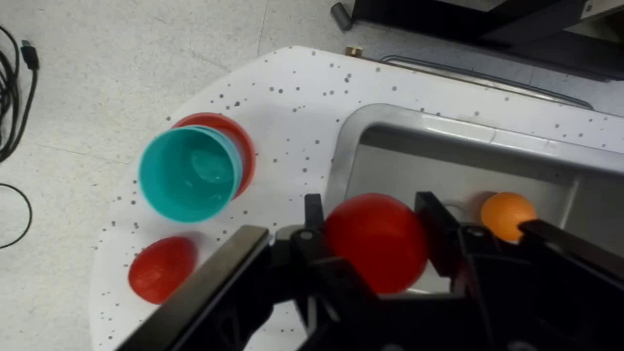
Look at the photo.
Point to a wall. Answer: The camera can't see the wall from here.
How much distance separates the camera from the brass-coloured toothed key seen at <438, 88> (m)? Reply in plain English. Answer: The camera can't see the brass-coloured toothed key from here.
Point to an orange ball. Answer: <508, 214>
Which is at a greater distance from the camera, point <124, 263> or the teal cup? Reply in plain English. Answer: Ranking point <124, 263> and the teal cup by depth, the farther comes out as point <124, 263>.
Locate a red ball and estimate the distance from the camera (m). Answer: <373, 244>, 0.145 meters
